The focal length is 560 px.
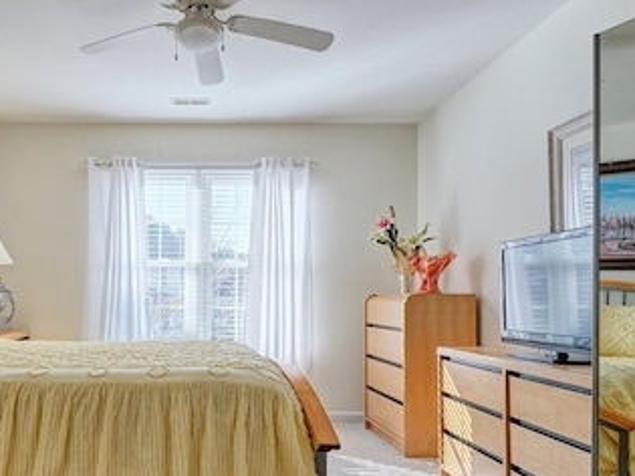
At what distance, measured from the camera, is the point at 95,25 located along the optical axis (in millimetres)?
2827

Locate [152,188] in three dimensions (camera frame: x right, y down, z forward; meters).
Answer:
(-1.40, -0.41, 4.57)

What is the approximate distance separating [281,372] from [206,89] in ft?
7.90

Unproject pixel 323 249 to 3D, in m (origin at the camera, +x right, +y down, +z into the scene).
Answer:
(0.01, 0.10, 4.84)

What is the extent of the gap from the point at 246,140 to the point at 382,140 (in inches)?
45.0

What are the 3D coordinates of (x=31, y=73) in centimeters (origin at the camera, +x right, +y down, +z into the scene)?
(-183, -106, 338)

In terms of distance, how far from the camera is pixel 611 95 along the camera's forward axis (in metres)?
1.89

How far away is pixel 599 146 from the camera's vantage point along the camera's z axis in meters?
1.89

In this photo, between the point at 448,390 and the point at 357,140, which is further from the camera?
the point at 357,140

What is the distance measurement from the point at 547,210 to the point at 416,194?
1817 mm

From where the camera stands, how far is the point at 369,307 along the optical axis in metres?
4.56

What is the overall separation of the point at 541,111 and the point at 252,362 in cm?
214

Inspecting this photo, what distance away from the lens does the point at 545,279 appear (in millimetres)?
2923

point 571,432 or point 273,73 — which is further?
point 273,73

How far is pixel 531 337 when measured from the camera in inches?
117

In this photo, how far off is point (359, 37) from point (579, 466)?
2.32 metres

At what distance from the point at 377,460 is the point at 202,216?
7.61ft

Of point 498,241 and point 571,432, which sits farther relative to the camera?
point 498,241

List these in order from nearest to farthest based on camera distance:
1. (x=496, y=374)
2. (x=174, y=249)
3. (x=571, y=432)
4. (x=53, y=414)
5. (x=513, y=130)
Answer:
(x=53, y=414) < (x=571, y=432) < (x=496, y=374) < (x=513, y=130) < (x=174, y=249)

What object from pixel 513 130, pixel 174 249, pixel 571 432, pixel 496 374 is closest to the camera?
pixel 571 432

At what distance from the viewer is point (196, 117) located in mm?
4527

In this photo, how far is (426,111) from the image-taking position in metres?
4.81

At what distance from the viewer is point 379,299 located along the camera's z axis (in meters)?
4.37
